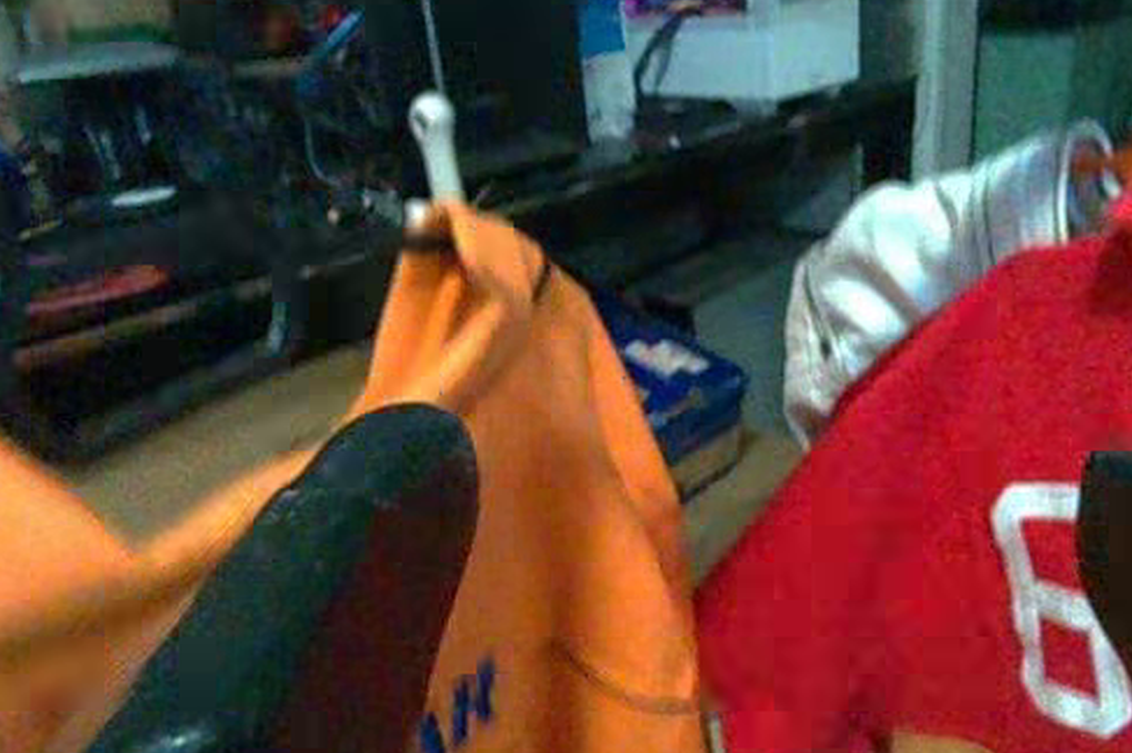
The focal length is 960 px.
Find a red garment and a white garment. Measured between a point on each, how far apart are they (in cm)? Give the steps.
Red garment: pixel (903, 614), depth: about 38.1 cm
White garment: pixel (914, 242), depth: about 38.0 cm
Gap across the image: about 14.9 cm
Depth gap = 38.1 - 38.0 = 0.1 cm
Distance = sqrt(gap across the image^2 + depth gap^2) = sqrt(14.9^2 + 0.1^2) = 14.9 cm
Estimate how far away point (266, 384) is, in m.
0.77
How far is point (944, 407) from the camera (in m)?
0.35
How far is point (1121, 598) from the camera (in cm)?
9.5
